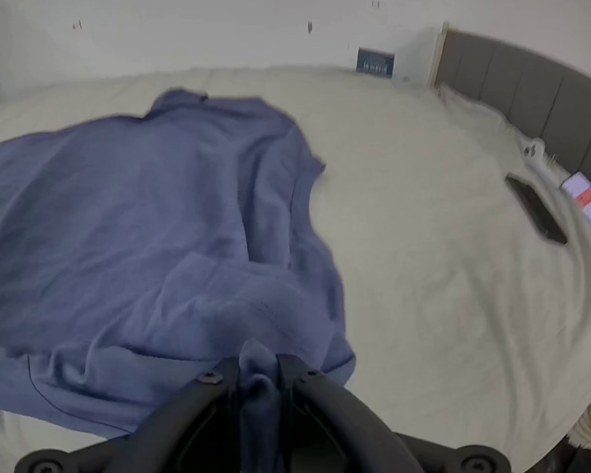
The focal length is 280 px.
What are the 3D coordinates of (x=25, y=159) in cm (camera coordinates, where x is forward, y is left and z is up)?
(27.0, 39.7, 11.8)

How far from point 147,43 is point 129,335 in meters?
1.184

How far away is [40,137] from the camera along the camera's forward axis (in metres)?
0.328

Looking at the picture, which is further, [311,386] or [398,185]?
[398,185]

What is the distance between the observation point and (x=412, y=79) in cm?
112.0

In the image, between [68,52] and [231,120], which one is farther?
[68,52]

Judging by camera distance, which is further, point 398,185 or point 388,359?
point 398,185

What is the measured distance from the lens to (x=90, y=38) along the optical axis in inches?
29.11

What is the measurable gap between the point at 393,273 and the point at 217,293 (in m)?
0.141

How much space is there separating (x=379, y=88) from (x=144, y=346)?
869 mm

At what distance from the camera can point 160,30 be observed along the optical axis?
0.809 metres

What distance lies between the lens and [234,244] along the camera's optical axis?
20.7 cm

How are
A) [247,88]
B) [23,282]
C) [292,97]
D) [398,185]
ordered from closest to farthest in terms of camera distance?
[23,282] < [398,185] < [292,97] < [247,88]

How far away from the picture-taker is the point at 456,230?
282 mm

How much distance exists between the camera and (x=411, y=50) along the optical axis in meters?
1.025

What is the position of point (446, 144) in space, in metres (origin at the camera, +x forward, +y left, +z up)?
(0.471, -0.294, 0.175)

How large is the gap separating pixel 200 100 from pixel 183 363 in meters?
0.411

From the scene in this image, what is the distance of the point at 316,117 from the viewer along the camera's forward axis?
0.463m

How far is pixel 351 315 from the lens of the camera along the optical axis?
189mm

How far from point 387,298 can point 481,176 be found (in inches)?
13.66

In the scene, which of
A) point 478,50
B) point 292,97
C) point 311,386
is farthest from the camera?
point 478,50

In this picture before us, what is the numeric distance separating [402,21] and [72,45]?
56.12 inches

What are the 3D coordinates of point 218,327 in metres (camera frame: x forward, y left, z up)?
(0.150, 0.043, -0.053)
